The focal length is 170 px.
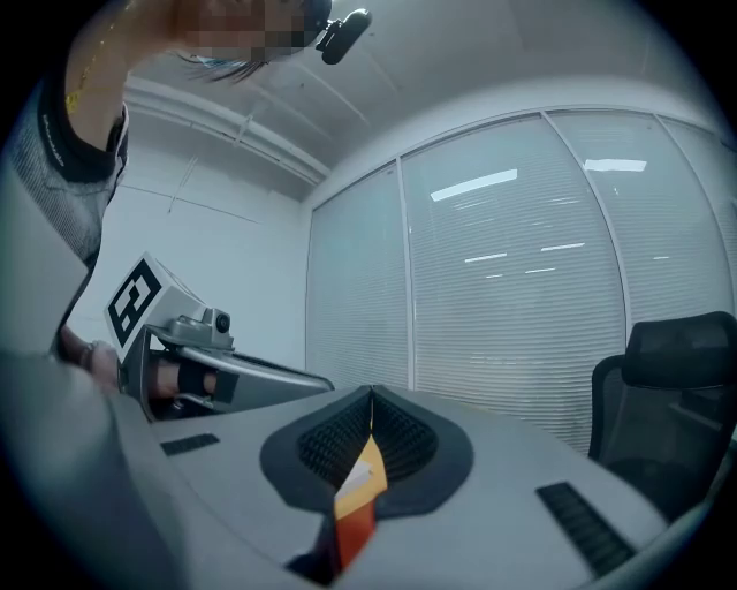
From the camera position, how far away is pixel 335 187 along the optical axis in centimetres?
154.7

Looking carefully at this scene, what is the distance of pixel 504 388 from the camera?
0.618m

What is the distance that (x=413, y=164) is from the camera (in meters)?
1.078

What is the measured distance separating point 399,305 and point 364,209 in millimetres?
822

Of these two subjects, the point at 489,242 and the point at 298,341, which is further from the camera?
the point at 298,341

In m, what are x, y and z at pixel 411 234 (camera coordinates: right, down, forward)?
(0.245, -0.384, 1.029)

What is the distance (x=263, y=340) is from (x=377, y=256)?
1.179m

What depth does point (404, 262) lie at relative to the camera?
3.396 ft

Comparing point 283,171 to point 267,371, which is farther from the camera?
point 283,171

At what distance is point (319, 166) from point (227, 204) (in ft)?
3.136

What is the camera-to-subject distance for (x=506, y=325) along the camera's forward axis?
0.670 m

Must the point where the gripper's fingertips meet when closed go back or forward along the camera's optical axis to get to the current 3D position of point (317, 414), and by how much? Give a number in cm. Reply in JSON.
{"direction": "back", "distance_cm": 4.1}

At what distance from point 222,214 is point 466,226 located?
1.887m

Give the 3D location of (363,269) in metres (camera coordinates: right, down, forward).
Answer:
(-0.062, -0.194, 1.217)

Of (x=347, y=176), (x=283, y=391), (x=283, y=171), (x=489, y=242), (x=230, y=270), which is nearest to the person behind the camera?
(x=283, y=391)

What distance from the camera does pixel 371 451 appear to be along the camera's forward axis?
1.421ft

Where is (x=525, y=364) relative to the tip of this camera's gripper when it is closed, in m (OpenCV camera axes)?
(0.678, 0.246, 0.478)

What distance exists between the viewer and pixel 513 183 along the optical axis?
0.687 metres

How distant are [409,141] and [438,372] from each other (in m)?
1.664

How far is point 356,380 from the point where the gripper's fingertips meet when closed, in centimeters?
114.1

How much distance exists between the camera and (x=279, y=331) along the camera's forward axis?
1442mm

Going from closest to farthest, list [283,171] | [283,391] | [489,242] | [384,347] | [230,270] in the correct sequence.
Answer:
[283,391]
[489,242]
[384,347]
[230,270]
[283,171]

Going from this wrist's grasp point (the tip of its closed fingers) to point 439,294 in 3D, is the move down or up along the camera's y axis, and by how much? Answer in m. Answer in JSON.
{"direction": "up", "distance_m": 0.064}

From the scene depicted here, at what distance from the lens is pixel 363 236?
4.135 feet

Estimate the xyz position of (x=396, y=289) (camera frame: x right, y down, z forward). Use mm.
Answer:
(150, -40, 1049)

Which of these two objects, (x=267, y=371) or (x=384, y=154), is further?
(x=384, y=154)

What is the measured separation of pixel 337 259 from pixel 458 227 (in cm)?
92.1
